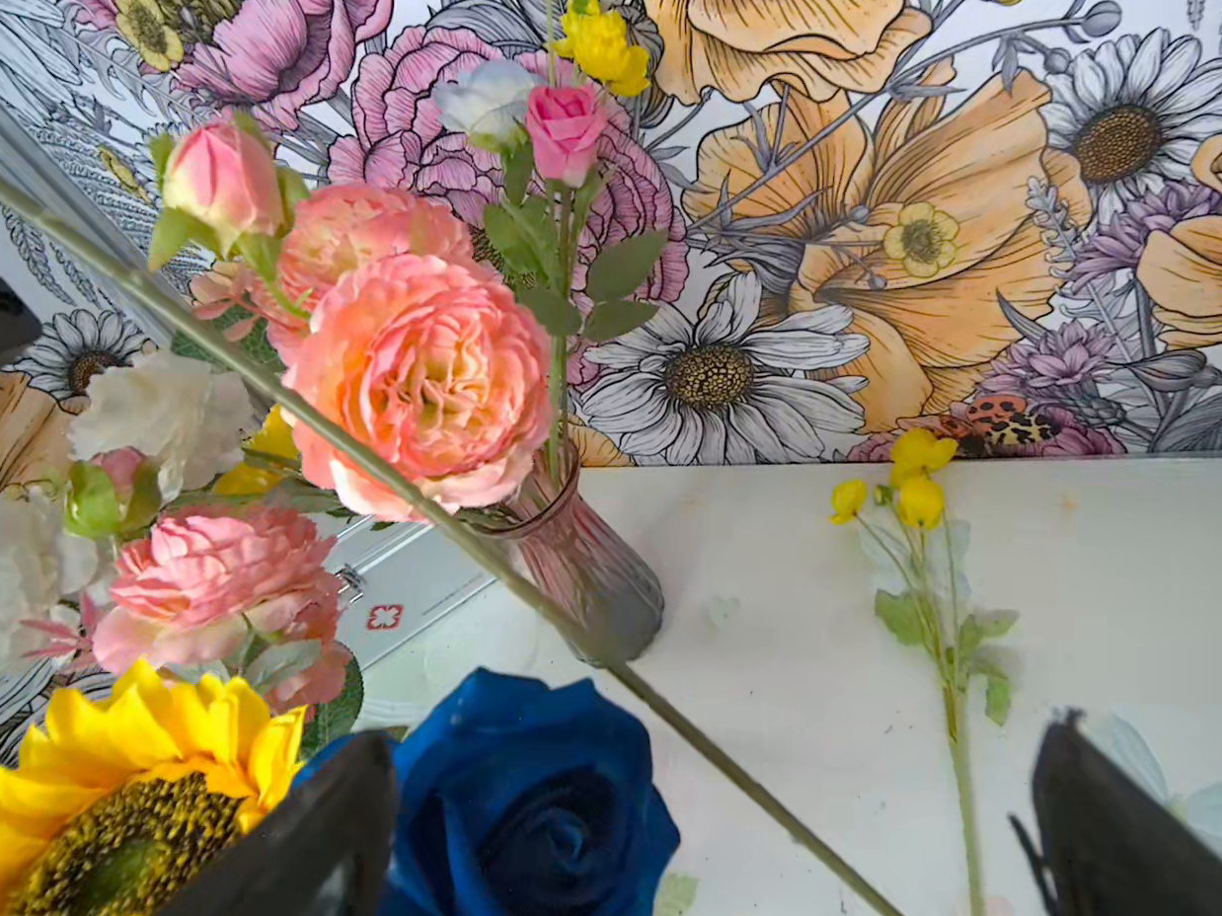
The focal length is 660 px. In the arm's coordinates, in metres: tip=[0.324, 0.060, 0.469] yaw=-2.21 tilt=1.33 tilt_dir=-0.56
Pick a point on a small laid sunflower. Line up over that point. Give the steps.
Small laid sunflower: pixel (152, 774)
Going straight down, the gripper lands: below the picture
Offset right in the picture ≈ -0.159 m
Offset up in the picture ≈ 0.025 m
Picture right, in the arm's axes = (cos(yaw), sin(yaw)) = (cos(-2.21), sin(-2.21)) = (-0.597, -0.803)
Picture up, in the arm's axes = (-sin(yaw), cos(yaw)) = (0.803, -0.597)
Move = offset right × picture right + offset up × picture up = -0.159 × (-0.597, -0.803) + 0.025 × (0.803, -0.597) = (0.115, 0.113) m
New position = tip + move = (0.324, 0.060) + (0.115, 0.113) = (0.439, 0.173) m
Length of the move = √(0.115² + 0.113²) = 0.161 m
Lined up before moving (within 0.02 m)? 0.161 ≥ 0.02, so no
